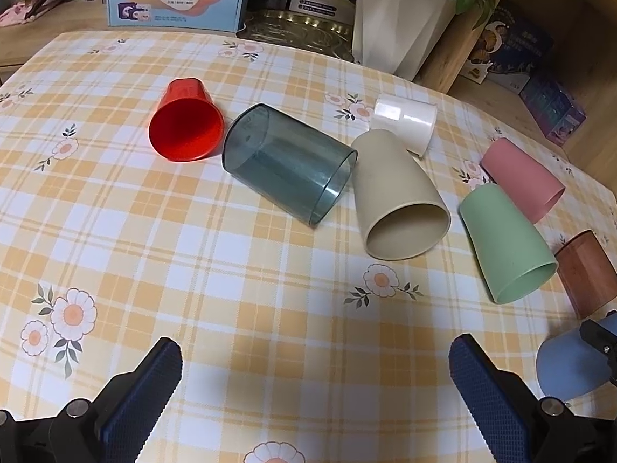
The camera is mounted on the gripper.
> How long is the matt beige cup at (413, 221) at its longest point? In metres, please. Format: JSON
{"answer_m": 0.116}
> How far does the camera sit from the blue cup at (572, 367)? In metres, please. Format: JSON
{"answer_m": 0.217}
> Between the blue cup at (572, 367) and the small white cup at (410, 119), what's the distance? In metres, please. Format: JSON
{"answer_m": 0.296}
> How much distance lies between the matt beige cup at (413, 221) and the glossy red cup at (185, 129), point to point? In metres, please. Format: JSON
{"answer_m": 0.227}
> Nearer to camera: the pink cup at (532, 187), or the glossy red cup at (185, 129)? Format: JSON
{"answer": "glossy red cup"}
